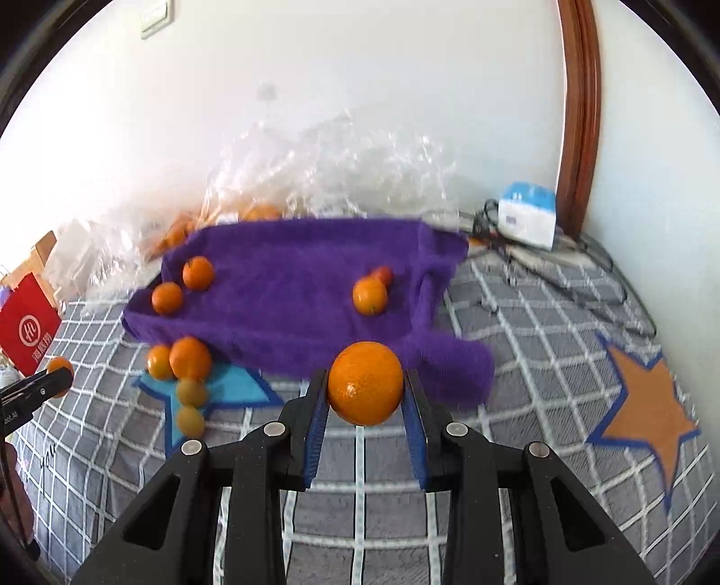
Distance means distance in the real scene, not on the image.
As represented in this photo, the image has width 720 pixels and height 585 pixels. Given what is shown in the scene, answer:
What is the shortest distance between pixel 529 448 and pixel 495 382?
0.134 meters

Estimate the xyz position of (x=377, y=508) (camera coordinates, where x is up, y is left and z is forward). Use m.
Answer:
(-0.120, -0.007, 0.133)

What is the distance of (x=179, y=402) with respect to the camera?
0.190 meters

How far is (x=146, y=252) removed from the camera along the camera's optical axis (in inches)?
12.64

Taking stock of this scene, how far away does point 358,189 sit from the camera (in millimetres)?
386

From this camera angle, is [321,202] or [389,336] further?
[321,202]

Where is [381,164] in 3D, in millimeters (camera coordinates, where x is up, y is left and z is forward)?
(211, -24, 376)

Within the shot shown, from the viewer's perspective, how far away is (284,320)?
252 mm

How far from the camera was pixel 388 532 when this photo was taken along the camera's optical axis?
4.76 inches

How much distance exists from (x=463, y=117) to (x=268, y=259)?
39.8 cm

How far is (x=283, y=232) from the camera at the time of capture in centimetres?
35.4

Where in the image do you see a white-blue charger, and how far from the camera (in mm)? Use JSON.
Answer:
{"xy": [526, 216], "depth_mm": 327}

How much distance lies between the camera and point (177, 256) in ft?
1.033

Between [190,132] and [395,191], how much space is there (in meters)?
0.416

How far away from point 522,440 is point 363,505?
11.0cm

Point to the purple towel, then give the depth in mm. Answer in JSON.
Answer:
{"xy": [293, 288], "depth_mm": 287}

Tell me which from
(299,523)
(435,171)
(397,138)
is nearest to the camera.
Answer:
(299,523)

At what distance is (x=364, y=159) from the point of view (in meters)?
0.373

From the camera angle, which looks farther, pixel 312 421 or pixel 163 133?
pixel 163 133
